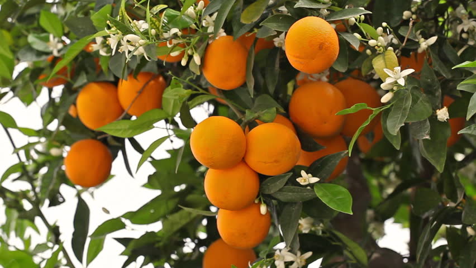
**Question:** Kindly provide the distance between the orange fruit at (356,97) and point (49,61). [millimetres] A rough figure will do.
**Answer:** 479 mm.

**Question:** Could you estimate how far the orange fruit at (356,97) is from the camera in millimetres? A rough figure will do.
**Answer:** 1158 mm.

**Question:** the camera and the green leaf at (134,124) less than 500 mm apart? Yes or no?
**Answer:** No.

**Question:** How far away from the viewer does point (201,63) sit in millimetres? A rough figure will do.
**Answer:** 1101 mm.

